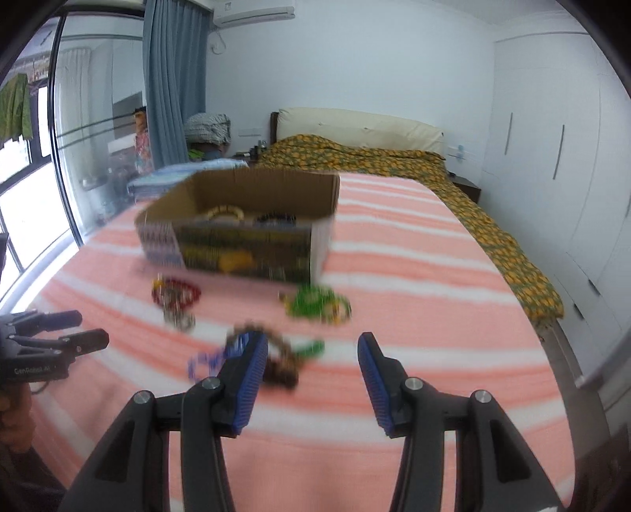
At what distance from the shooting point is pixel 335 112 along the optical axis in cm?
195.0

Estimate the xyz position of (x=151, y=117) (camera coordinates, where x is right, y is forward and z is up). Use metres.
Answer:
(-1.191, 1.235, 1.162)

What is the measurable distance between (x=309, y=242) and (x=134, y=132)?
265.2 cm

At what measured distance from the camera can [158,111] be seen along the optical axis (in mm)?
1240

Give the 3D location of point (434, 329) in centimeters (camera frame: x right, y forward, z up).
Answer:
(14.1, 24.6, -6.6)

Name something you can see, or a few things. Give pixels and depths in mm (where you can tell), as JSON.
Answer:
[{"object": "yellow patterned blanket", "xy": [493, 236], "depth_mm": 1039}, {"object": "red bead bracelet", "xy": [176, 294]}, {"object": "glass door", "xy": [40, 197]}, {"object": "open cardboard box", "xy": [237, 236], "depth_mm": 267}, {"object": "cream bangle", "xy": [227, 210]}]

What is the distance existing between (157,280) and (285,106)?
8.018 feet

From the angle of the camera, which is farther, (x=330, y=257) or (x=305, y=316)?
(x=330, y=257)

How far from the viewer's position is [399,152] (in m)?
1.972

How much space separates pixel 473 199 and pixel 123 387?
279.3 centimetres

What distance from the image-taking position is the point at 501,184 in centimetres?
178.0

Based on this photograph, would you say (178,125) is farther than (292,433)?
Yes

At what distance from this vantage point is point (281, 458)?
144 mm

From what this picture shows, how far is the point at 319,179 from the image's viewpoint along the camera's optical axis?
1.313 feet

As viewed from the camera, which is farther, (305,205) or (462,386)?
(305,205)

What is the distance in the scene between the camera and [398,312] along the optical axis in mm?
268

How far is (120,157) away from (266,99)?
1.684m

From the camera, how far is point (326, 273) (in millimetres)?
323
